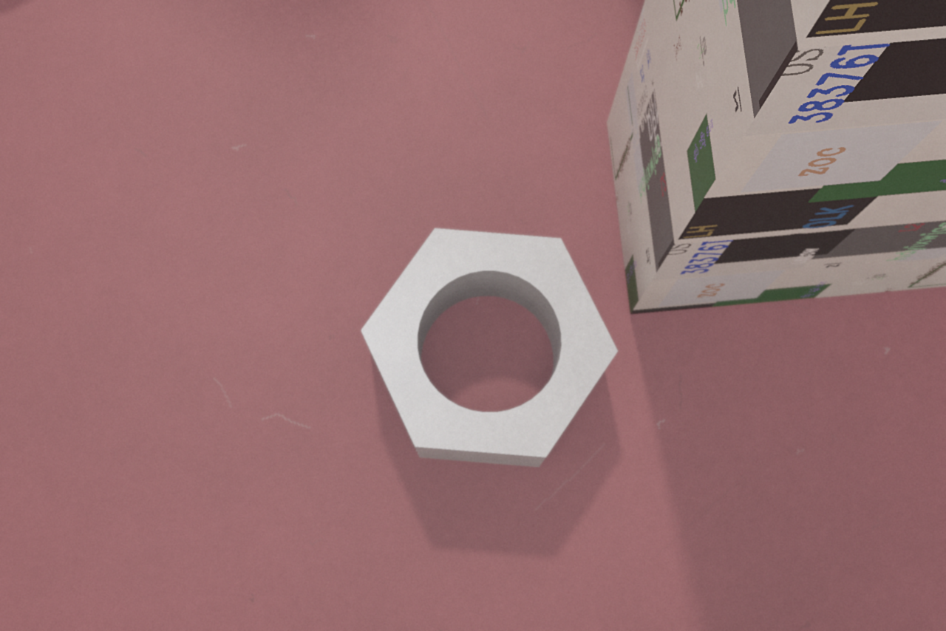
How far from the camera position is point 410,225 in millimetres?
240

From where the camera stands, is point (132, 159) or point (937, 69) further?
point (132, 159)

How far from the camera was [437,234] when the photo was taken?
218 mm

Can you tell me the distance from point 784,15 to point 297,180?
137 mm

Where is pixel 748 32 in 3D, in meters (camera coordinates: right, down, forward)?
(0.030, -0.030, 0.134)

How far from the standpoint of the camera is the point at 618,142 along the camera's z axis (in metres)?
0.23

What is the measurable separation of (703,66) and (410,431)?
85 millimetres

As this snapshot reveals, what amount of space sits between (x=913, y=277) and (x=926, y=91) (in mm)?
102

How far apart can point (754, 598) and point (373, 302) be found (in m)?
0.09

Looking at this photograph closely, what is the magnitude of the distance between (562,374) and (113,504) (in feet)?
0.28

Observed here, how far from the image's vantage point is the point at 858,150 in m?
0.15

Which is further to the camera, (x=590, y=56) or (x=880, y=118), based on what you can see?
(x=590, y=56)

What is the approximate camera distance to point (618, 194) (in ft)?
0.78

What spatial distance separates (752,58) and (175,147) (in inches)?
5.55

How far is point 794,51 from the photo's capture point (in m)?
0.12

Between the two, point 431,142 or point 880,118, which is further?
point 431,142

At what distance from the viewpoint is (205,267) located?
238mm

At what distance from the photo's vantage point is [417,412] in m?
0.21

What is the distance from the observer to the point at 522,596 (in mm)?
226

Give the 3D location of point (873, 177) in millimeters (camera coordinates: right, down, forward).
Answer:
(52, -18, 161)

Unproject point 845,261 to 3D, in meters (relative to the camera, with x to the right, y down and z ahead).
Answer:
(0.062, -0.009, 0.208)
